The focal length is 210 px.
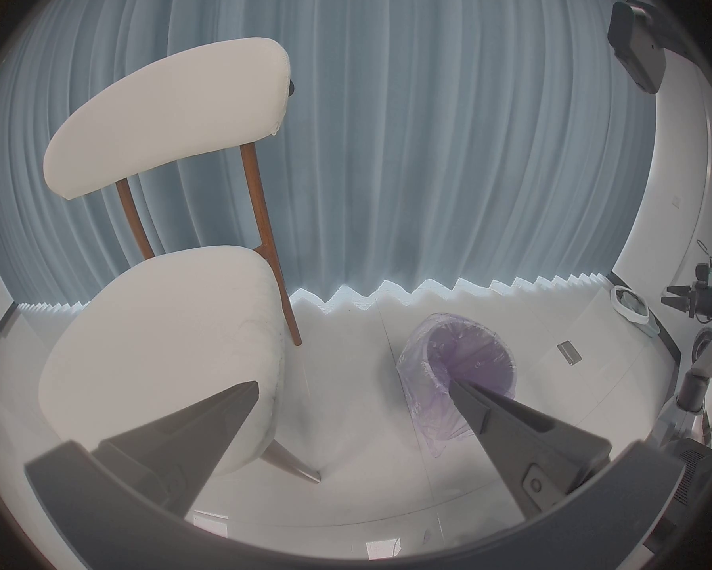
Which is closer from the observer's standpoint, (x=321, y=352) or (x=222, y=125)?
(x=222, y=125)

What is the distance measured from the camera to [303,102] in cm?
45.5

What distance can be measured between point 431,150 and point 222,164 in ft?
2.251

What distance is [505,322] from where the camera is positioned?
2.654ft

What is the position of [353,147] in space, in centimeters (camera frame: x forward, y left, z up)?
(57.5, 0.7, 43.3)

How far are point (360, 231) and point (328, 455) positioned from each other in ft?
2.448

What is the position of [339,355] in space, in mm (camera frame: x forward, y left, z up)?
(725, 59, -257)

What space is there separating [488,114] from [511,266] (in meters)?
0.728

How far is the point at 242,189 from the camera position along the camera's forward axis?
0.610 metres

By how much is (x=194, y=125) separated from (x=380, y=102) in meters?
0.486

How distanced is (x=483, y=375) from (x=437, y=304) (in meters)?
0.483

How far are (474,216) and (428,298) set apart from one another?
16.68 inches

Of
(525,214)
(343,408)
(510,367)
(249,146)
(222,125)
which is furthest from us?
(525,214)

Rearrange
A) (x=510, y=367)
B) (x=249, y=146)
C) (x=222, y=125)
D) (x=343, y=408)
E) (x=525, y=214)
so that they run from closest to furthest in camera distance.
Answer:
(x=222, y=125) → (x=249, y=146) → (x=510, y=367) → (x=343, y=408) → (x=525, y=214)

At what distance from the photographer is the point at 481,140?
58.2 cm

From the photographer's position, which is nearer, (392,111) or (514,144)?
(392,111)

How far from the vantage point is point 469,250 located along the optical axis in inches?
32.91

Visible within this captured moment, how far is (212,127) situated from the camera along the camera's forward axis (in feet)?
0.740

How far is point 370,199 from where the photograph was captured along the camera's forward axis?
0.686 metres

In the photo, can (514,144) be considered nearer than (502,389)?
No

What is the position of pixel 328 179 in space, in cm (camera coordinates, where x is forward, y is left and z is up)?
(59.2, 8.3, 32.9)

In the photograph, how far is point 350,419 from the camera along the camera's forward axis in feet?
1.790

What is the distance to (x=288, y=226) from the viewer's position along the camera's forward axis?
26.97 inches
